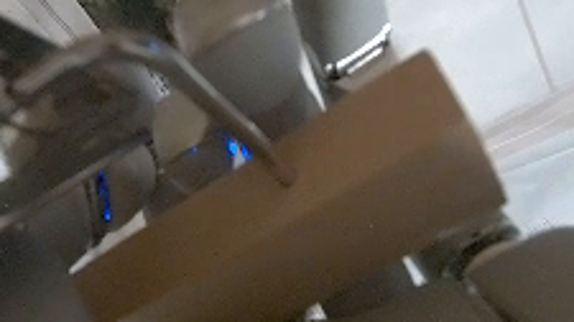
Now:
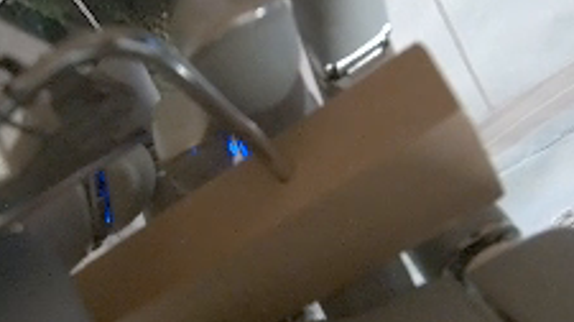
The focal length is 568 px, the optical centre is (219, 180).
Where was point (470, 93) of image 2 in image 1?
[530, 75]
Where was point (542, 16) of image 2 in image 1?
out of view
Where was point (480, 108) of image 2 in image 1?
[540, 89]
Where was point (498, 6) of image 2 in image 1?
out of view
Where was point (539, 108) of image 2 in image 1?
out of view
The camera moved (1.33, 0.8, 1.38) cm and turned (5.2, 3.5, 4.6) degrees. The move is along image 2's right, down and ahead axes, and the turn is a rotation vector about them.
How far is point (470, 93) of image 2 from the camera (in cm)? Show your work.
Match in image 1: (530, 75)
Lens distortion: small, but non-square pixels can throw off triangulation
Depth by eye ≈ 41.6 cm
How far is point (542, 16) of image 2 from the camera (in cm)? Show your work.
Match in image 1: out of view, so can't triangulate
Depth by eye ≈ 38.2 cm
